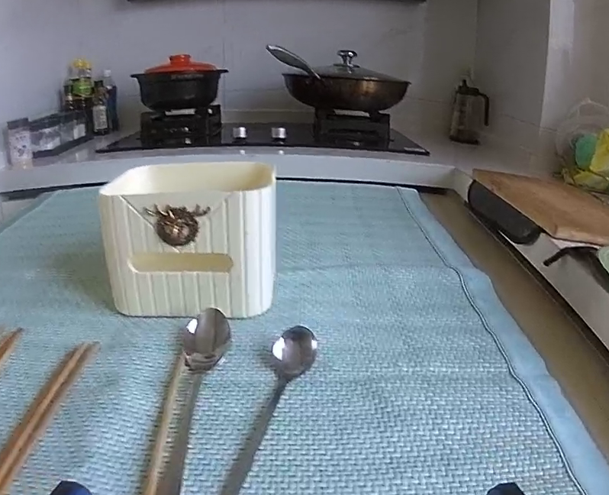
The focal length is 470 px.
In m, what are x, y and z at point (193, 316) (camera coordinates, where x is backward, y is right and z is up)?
(-0.444, -0.108, -0.065)

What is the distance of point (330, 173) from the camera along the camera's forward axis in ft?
3.087

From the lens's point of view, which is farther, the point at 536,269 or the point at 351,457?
the point at 536,269

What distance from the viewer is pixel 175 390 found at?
33.6 cm

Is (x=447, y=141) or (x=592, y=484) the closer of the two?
(x=592, y=484)

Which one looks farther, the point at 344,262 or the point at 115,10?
the point at 115,10

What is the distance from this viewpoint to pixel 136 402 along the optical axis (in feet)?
1.047

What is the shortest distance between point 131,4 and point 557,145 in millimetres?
1294

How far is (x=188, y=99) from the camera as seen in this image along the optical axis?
1.144m

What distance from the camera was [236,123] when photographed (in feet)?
4.518

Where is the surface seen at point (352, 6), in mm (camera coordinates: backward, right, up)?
(-1342, 154, 770)

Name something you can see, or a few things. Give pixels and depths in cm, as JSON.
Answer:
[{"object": "blue mat", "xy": [409, 428], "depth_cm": 31.1}, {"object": "cream utensil holder", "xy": [190, 239], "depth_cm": 41.3}, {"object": "red-lidded pot", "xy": [178, 80], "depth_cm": 110.2}, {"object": "pan", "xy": [345, 86], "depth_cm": 106.1}, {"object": "cutting board", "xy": [560, 210], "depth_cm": 60.3}]

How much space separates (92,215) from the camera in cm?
76.1

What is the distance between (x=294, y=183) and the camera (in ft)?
3.046

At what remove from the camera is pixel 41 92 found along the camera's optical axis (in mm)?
1141

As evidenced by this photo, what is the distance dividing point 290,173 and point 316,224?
249 mm

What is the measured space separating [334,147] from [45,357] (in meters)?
0.785

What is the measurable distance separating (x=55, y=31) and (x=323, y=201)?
1031 mm
